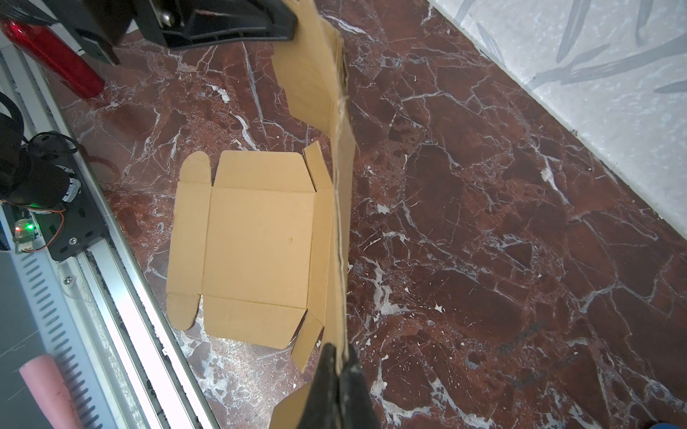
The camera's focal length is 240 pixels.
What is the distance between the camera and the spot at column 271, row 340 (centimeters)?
Roughly 32.2 centimeters.
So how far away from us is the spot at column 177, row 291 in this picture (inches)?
Roughly 13.2 inches.
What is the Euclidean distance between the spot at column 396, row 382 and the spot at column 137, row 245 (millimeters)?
Roughly 407 millimeters.
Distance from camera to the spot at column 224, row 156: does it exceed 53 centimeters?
No.
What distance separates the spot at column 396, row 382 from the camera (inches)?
Roughly 12.5 inches.
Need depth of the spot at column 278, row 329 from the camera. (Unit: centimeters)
Roughly 32.4 centimeters.
